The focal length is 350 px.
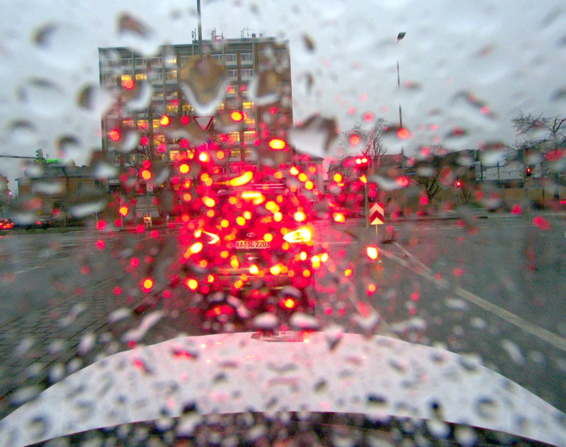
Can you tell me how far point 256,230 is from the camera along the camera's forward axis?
489 cm

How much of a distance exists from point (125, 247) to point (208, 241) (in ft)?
84.3

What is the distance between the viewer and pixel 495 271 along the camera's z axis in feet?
23.9

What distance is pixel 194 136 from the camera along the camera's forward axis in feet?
40.8

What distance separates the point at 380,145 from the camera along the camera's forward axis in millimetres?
15251

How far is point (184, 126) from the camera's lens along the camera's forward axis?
12308 millimetres

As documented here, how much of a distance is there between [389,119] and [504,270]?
30.8 feet

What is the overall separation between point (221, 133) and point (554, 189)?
202 feet

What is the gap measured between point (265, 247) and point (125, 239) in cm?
2620

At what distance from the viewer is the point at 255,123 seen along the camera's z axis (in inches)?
500

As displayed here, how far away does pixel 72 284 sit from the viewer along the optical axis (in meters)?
6.84

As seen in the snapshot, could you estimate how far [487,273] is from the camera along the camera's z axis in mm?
7171

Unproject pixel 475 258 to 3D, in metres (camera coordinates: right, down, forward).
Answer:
(4.65, 0.82, 8.69)

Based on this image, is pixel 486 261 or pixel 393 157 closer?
pixel 486 261

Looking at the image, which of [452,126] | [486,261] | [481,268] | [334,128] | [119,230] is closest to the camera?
[481,268]

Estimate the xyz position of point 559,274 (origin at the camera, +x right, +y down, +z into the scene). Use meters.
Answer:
(5.29, 0.94, 6.94)

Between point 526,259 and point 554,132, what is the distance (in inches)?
1939

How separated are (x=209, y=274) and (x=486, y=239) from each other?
10.5 meters

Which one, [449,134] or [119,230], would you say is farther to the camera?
[119,230]

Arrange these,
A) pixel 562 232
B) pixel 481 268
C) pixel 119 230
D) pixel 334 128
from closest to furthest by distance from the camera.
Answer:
1. pixel 481 268
2. pixel 562 232
3. pixel 334 128
4. pixel 119 230

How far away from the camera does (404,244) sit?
485 inches

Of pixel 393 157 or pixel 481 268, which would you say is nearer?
pixel 481 268

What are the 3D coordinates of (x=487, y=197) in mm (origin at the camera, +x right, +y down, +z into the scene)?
(31422, -3984, 54758)
